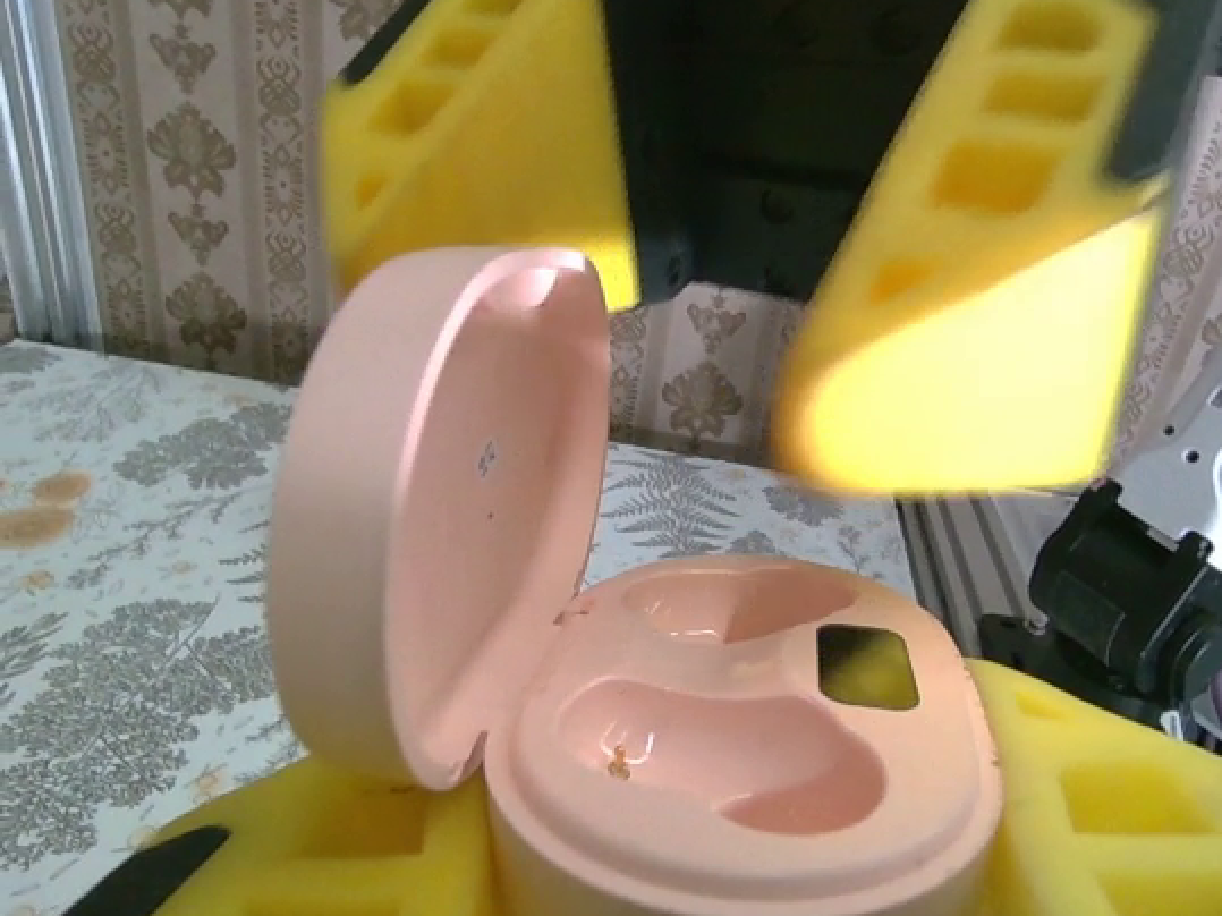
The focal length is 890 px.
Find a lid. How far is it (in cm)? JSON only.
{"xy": [440, 475], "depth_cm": 6.2}
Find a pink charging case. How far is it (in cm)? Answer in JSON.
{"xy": [617, 806], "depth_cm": 5.7}
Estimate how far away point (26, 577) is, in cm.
46.7
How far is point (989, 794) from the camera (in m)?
0.062
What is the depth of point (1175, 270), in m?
0.688
